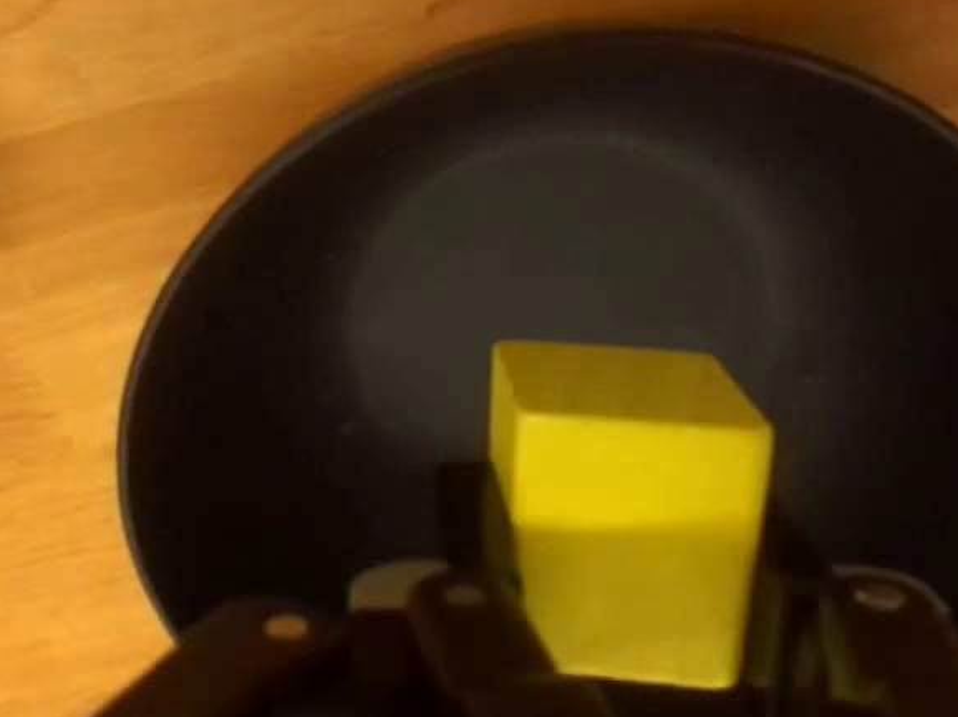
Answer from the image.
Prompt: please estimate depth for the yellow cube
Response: Maybe 141 mm.

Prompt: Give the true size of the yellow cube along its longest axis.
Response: Best guess, 44 mm.

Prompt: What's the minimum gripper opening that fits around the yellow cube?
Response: I'd say 31 mm.

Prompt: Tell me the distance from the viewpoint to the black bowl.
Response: It's roughly 253 mm from the lens.

